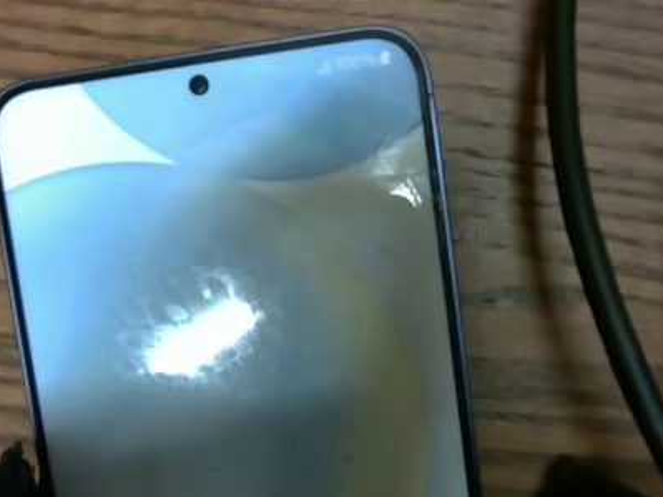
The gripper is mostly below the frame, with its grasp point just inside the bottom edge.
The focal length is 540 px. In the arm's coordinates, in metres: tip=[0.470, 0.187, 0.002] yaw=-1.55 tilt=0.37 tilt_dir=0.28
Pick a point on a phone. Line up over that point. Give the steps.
Phone: pixel (223, 215)
Spot straight below the gripper: (308, 495)
Offset right in the picture ≈ -0.015 m
Offset up in the picture ≈ 0.048 m
Picture right, in the arm's axes = (cos(yaw), sin(yaw)) = (cos(-1.55), sin(-1.55)) = (0.021, -1.000)
Picture up, in the arm's axes = (-sin(yaw), cos(yaw)) = (1.000, 0.021)
Move = offset right × picture right + offset up × picture up = -0.015 × (0.021, -1.000) + 0.048 × (1.000, 0.021) = (0.048, 0.016) m
Goal = tip + move = (0.470, 0.187) + (0.048, 0.016) = (0.518, 0.203) m
Distance to move = √(0.048² + 0.016²) = 0.051 m
Lined up before moving (within 0.02 m)? 0.051 ≥ 0.02, so no
